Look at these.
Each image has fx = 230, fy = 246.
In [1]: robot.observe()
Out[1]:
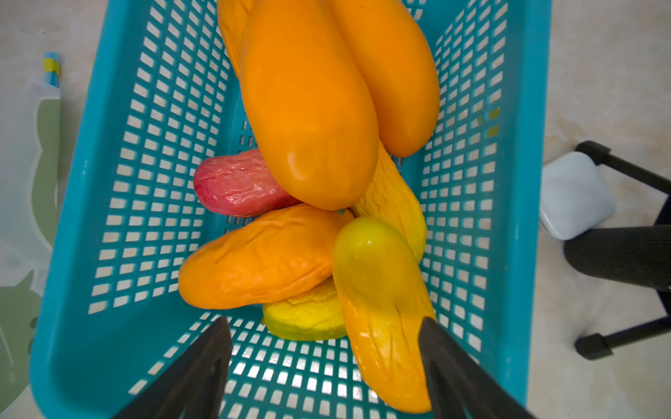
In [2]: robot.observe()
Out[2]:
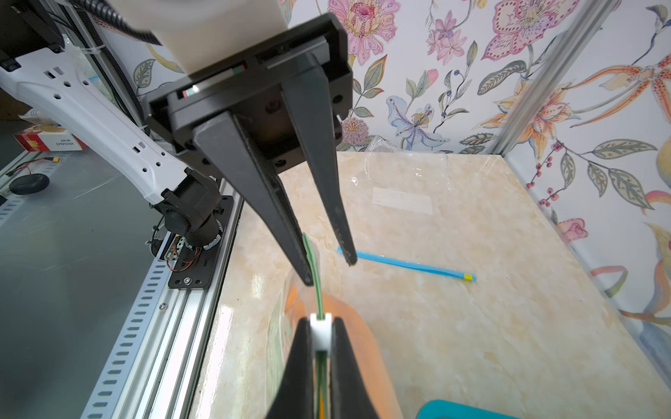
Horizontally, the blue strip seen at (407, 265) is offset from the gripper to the right.
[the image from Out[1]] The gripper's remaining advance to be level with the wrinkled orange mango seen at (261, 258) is 6 cm.
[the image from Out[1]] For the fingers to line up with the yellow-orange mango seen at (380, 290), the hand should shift 3 cm to the right.
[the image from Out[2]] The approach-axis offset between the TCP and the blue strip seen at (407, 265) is 29 cm.
